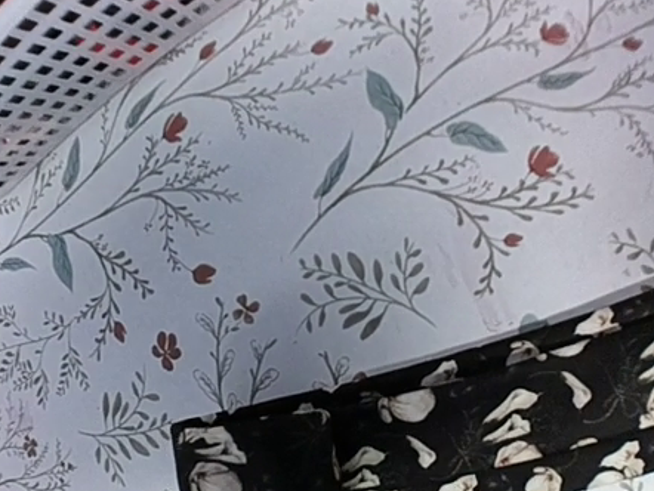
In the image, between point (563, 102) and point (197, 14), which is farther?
point (197, 14)

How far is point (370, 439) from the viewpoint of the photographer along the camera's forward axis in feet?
0.54

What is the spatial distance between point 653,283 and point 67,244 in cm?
27.3

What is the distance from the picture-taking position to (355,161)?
194mm

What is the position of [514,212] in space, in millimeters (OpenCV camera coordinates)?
(66, -12, 169)

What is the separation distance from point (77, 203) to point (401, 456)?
0.21 meters

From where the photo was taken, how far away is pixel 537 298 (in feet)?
0.53

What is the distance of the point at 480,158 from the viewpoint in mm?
176

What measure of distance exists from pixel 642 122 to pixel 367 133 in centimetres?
10.6

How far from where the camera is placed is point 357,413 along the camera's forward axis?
16.8cm

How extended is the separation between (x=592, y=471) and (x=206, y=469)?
12.7 cm

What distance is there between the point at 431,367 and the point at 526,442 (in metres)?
0.04

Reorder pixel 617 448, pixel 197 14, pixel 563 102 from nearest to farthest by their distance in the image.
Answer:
pixel 617 448 < pixel 563 102 < pixel 197 14

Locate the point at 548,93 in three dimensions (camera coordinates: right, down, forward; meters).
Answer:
(0.082, -0.056, 0.170)

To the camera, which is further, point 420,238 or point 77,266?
point 77,266

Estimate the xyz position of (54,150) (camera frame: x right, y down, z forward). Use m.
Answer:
(-0.162, -0.059, 0.267)

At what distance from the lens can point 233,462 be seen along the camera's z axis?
144 millimetres

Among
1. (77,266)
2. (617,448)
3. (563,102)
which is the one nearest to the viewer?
(617,448)

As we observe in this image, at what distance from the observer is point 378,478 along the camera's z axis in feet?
0.54

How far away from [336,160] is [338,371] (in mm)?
82

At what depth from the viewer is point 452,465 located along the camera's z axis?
15.6 centimetres

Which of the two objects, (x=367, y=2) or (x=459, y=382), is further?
(x=367, y=2)

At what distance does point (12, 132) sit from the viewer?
0.21 m
